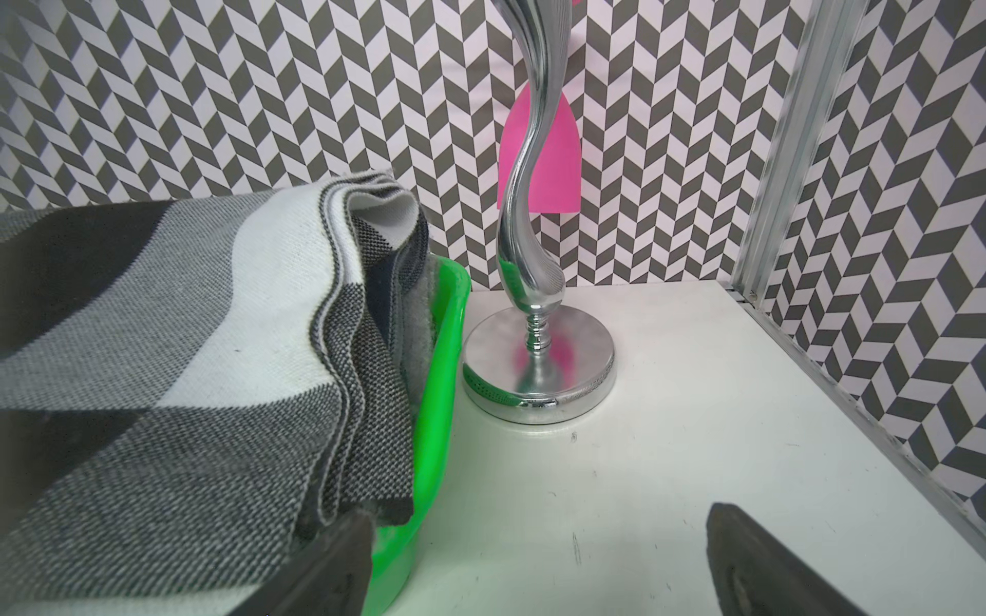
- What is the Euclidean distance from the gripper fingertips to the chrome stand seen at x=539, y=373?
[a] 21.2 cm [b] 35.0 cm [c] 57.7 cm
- [a]
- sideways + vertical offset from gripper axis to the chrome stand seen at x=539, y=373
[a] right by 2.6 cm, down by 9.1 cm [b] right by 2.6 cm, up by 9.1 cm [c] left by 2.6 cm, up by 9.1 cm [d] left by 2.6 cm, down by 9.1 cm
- [a]
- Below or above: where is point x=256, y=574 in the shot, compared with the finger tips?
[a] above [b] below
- [b]
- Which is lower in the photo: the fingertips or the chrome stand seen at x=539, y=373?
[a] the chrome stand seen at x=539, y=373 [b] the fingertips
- [b]
